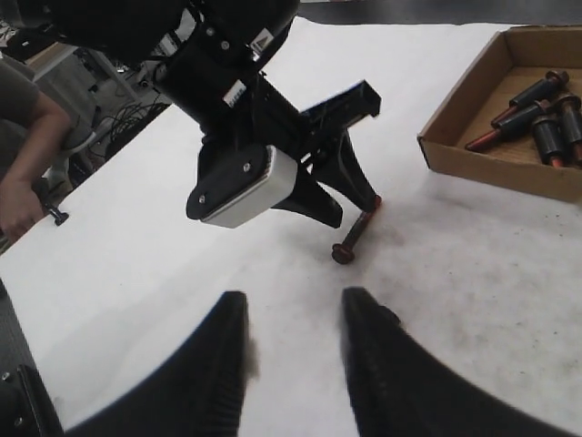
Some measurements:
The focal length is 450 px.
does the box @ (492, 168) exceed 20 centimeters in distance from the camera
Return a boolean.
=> true
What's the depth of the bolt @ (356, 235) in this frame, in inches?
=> roughly 15.2 inches
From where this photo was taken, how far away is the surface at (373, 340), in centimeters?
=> roughly 8.8 centimeters
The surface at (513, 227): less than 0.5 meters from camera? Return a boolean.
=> true
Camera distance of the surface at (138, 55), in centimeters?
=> roughly 25.7 centimeters
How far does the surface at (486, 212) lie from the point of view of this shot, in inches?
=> roughly 13.9 inches
